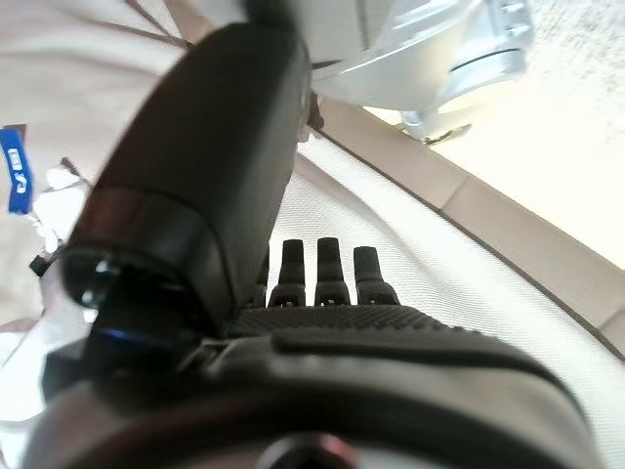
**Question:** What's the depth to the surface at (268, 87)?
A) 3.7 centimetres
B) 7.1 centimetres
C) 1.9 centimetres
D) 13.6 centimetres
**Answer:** B

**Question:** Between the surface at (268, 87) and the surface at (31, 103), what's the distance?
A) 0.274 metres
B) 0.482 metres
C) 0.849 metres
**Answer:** B

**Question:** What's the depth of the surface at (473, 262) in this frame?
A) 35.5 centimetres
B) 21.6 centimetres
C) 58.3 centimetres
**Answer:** A

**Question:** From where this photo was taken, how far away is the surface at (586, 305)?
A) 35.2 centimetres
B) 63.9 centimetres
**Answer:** A

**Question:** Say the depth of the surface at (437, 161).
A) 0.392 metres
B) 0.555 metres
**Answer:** A

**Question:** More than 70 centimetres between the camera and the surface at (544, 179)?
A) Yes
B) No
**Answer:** B

